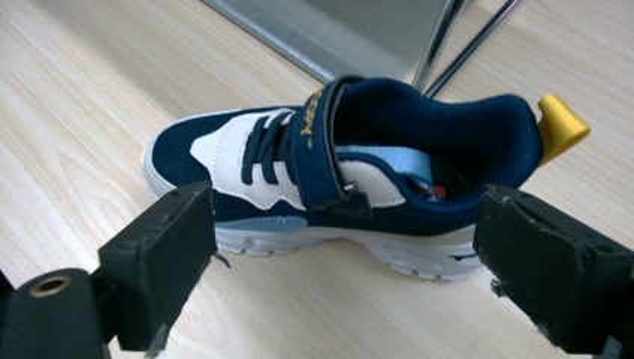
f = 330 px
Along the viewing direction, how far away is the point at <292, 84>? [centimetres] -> Estimated at 27.1 centimetres.
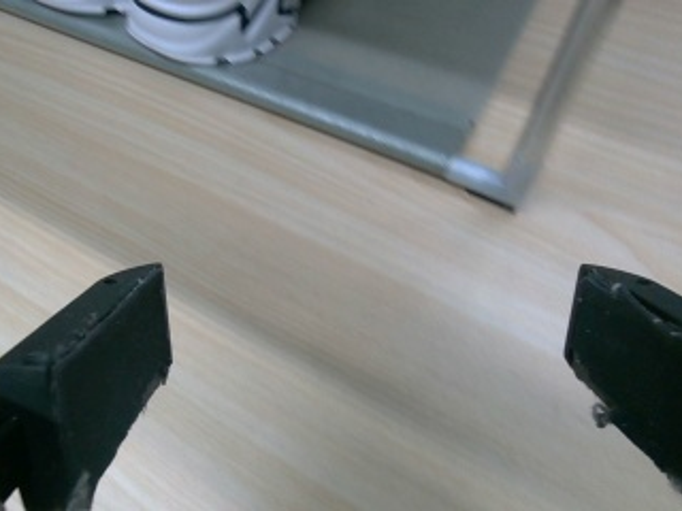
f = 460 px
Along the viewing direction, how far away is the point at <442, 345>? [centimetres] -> Estimated at 18.0 centimetres.
